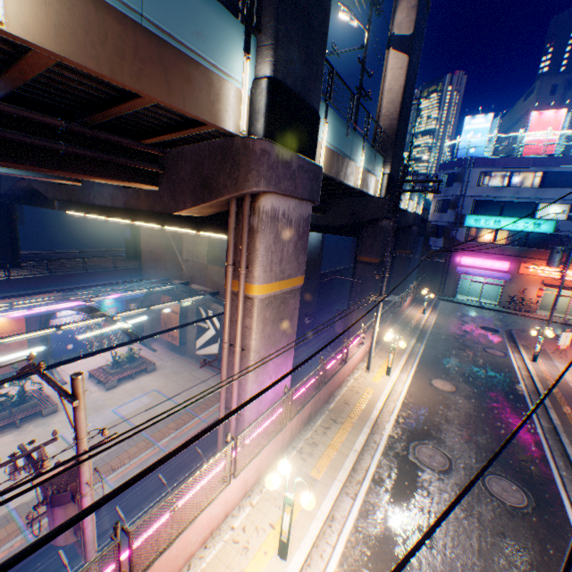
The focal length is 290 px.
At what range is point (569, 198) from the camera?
91.5 feet

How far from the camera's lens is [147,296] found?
2623 centimetres

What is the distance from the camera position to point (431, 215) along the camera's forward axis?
36375mm

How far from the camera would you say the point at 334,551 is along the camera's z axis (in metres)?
6.67

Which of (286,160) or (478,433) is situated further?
(478,433)

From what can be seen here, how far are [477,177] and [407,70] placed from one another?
1906 cm

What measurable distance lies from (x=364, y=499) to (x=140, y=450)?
13362 mm

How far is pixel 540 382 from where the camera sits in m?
15.4

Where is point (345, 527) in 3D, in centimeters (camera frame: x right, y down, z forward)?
(150, 611, 722)

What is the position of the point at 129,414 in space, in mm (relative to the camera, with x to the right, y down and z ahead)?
(-10163, 8310, 18531)

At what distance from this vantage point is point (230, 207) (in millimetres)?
8727

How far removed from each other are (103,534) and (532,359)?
82.8ft

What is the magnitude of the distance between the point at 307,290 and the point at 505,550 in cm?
2767

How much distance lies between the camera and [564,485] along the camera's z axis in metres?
9.16

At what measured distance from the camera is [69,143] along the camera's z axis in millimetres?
7559

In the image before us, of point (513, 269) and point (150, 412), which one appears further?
point (513, 269)

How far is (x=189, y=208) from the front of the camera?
9250 millimetres

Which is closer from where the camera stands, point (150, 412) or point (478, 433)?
point (478, 433)

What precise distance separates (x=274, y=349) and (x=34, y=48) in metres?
9.36

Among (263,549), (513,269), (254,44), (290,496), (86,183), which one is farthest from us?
(513,269)

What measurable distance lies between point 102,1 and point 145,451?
1844cm

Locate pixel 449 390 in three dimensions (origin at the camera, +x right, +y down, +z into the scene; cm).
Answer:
(808, 516, 1416)

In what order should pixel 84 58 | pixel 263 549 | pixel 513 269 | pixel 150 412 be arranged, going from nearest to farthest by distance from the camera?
pixel 84 58
pixel 263 549
pixel 150 412
pixel 513 269
